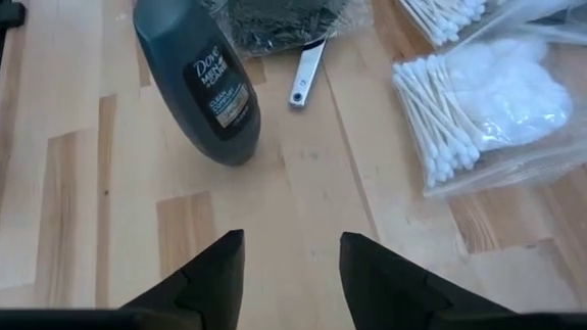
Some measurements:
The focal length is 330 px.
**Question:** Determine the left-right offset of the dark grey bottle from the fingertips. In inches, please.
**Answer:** Best guess: 1.5in left.

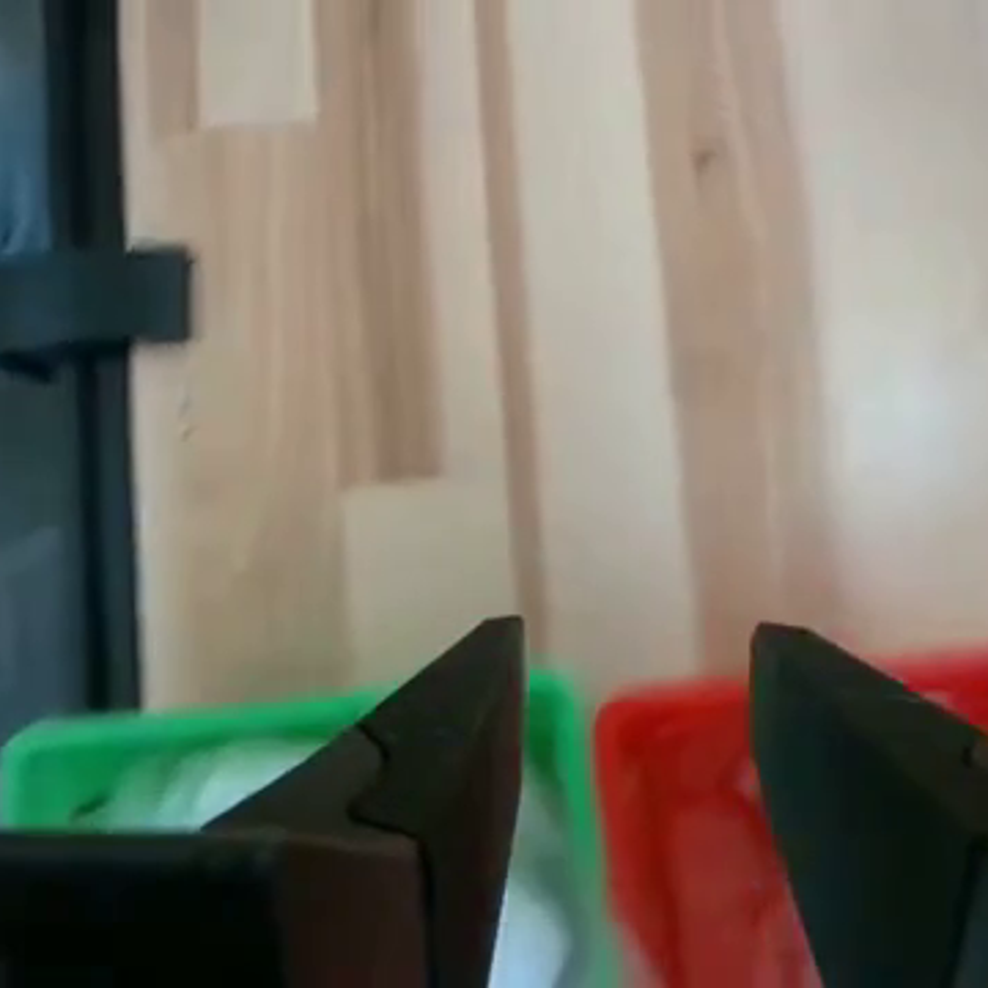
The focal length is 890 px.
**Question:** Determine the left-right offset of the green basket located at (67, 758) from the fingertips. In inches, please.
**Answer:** Best guess: 4.1in left.

